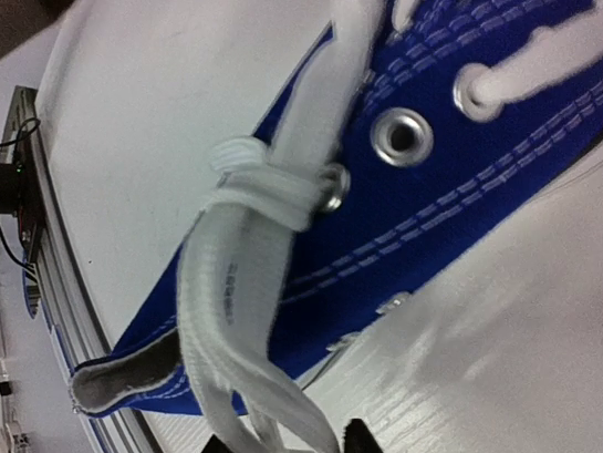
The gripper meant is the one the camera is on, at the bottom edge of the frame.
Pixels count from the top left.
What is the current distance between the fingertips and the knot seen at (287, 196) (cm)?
6.7

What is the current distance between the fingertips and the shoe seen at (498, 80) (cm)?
9.4

